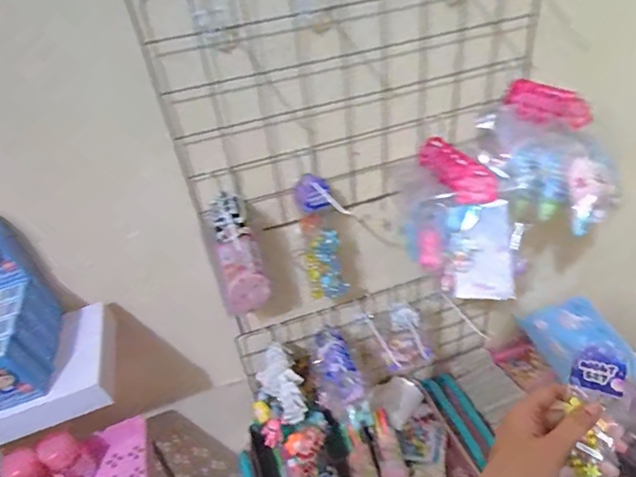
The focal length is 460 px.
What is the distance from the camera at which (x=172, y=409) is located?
81.5cm

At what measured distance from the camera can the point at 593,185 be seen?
1.810 ft

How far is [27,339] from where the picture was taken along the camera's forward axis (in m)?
0.53

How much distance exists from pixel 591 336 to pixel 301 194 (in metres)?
0.71

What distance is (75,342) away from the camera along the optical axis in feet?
1.92

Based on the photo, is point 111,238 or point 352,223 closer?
point 111,238

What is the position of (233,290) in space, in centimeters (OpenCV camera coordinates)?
(-11.8, 7.3, 64.1)

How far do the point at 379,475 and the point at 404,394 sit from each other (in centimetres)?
19.2

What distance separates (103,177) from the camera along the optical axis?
438mm

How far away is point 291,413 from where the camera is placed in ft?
2.26

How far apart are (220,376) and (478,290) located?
1.629 feet

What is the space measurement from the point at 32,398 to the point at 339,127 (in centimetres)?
50.7

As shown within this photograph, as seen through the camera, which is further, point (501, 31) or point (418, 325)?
point (418, 325)

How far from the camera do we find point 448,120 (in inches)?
27.00

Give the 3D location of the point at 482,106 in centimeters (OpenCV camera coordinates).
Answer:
(24.8, -20.0, 69.0)

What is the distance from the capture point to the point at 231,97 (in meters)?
0.56

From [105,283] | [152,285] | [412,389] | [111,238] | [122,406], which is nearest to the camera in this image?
[111,238]

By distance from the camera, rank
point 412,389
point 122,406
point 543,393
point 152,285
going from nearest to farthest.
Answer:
1. point 543,393
2. point 152,285
3. point 122,406
4. point 412,389

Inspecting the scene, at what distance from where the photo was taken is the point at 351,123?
64.2 centimetres

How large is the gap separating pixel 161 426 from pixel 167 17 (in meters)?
0.68

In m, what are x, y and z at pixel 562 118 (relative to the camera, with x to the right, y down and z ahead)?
(0.303, -0.148, 0.565)

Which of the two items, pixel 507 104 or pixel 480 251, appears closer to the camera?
pixel 480 251

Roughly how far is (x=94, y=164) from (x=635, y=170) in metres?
1.04
